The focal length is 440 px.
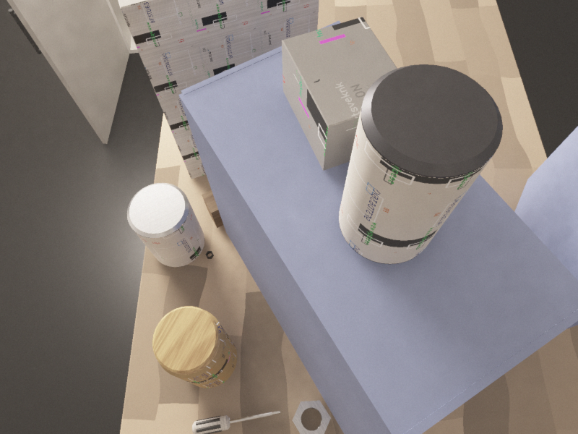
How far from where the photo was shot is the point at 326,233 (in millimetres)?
309

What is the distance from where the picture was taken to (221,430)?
504 mm

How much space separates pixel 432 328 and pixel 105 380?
3.841 feet

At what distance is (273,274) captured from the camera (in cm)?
38.1

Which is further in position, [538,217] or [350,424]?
[538,217]

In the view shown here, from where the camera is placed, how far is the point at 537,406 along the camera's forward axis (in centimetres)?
52.2

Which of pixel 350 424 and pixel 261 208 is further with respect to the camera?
pixel 350 424

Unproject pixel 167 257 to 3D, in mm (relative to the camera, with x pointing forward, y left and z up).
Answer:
(565, 158, -53)

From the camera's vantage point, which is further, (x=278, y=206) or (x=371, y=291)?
(x=278, y=206)

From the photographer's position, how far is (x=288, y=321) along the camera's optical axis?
45.6cm

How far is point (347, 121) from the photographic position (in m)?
0.286

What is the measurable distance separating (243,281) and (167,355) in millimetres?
192

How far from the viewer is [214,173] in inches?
16.00

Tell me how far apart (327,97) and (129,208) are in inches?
12.59

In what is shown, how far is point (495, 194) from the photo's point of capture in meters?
0.321

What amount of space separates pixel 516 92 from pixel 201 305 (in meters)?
0.615

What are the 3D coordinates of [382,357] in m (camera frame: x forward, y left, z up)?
(0.272, -0.058, -0.088)
